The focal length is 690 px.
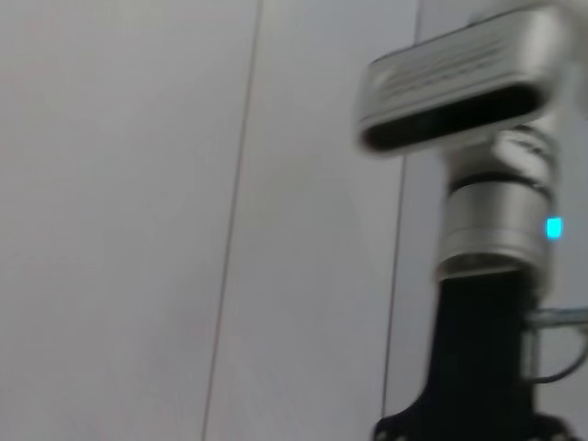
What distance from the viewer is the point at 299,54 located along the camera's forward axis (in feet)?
2.783

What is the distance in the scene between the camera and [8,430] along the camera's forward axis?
549 millimetres

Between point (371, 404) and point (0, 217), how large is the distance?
0.626 m

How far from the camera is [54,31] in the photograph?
57.5cm

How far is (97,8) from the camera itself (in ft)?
1.994

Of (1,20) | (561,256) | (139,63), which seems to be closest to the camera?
(1,20)

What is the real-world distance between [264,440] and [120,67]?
0.445 m

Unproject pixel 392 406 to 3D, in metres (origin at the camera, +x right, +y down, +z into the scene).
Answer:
(0.144, 0.274, 1.014)

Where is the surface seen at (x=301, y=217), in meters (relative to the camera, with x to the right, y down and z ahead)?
(0.010, -0.004, 0.853)

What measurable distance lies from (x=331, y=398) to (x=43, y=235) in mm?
478

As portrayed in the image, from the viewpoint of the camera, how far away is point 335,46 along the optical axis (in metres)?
0.914

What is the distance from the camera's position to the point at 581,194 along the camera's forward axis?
0.935 metres

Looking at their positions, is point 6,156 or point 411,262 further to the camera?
point 411,262

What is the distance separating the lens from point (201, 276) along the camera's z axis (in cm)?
71.3

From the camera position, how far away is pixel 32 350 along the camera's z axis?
562 millimetres

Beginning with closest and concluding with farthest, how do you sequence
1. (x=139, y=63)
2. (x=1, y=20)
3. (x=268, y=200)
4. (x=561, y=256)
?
(x=1, y=20) < (x=139, y=63) < (x=268, y=200) < (x=561, y=256)

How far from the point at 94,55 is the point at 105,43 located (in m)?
0.018

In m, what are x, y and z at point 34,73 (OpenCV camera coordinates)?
(-0.209, -0.118, 0.560)

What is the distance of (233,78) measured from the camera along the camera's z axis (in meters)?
0.750

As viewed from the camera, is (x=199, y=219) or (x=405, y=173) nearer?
(x=199, y=219)

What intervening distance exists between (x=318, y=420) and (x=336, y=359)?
0.082m

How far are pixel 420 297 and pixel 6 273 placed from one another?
25.02 inches

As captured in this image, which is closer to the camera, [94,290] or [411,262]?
[94,290]
